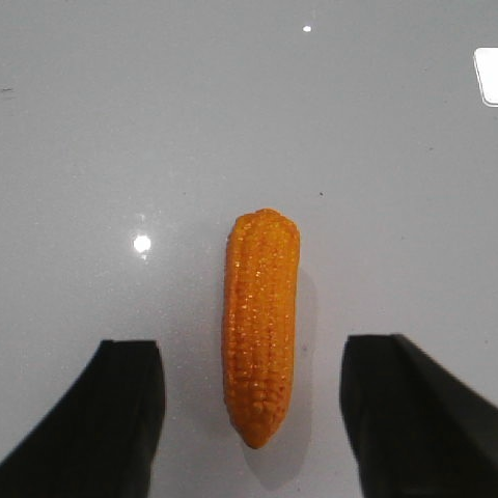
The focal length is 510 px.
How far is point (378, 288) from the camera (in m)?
0.326
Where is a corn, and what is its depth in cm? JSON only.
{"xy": [263, 243], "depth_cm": 29.6}
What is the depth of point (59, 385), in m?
0.299
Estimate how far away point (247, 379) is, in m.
0.262
